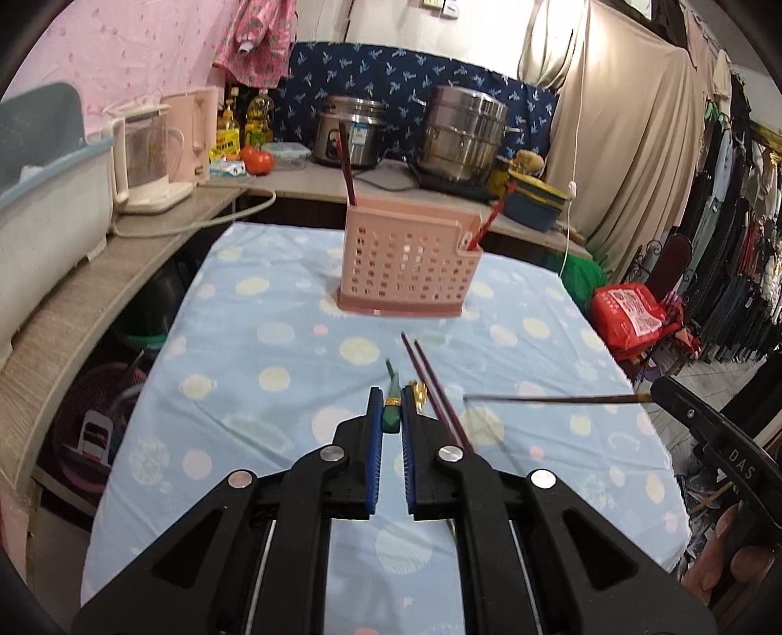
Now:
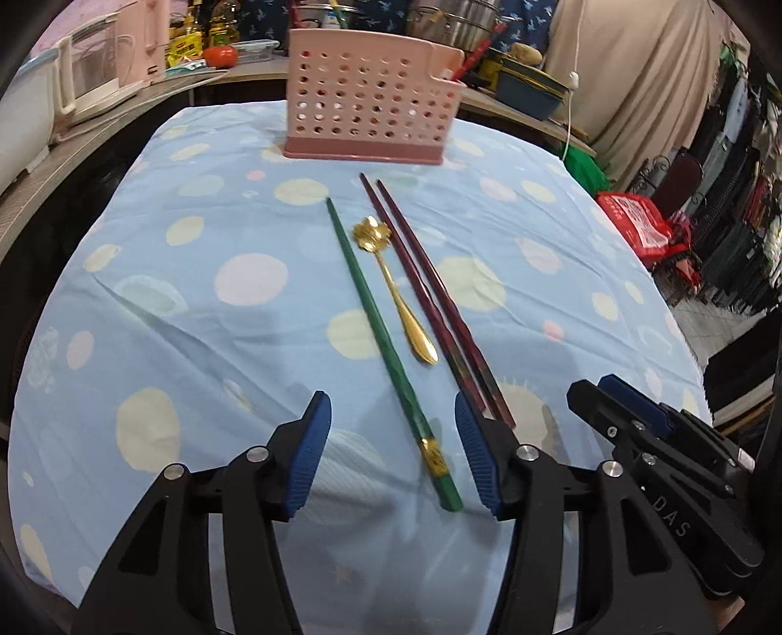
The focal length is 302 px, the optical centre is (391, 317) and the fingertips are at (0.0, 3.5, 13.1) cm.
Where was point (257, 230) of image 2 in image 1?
[333, 387]
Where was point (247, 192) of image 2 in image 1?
[318, 349]
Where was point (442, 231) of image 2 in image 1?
[462, 385]
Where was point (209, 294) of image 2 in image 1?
[310, 438]
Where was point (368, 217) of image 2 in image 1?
[412, 381]
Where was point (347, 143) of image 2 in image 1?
[390, 303]
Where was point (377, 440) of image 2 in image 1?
[426, 527]
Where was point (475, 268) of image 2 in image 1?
[485, 415]
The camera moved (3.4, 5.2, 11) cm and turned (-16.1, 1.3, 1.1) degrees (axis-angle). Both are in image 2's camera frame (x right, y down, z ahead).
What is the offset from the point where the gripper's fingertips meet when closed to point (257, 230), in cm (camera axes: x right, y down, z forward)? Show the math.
In image 1: (333, 387)
Lens distortion: too large to triangulate
Depth by eye ≈ 20.3 cm
Right of the camera ≈ -10.0 cm
Down from the camera ≈ -6.5 cm
Offset = (right, down, depth) - fingertips = (-10.0, -6.5, 20.3) - (0.0, 3.5, 13.1) = (-10.0, -10.0, 7.2) cm
Between the fingers? no
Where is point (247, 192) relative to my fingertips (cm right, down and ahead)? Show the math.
In image 1: (318, 349)
Lens distortion: too large to triangulate
Depth by eye ≈ 22.9 cm
Right of the camera ≈ -12.8 cm
Down from the camera ≈ -11.0 cm
Offset = (right, down, depth) - fingertips = (-12.8, -11.0, 22.9) - (0.0, 3.5, 13.1) = (-12.8, -14.5, 9.8) cm
Between the fingers? no
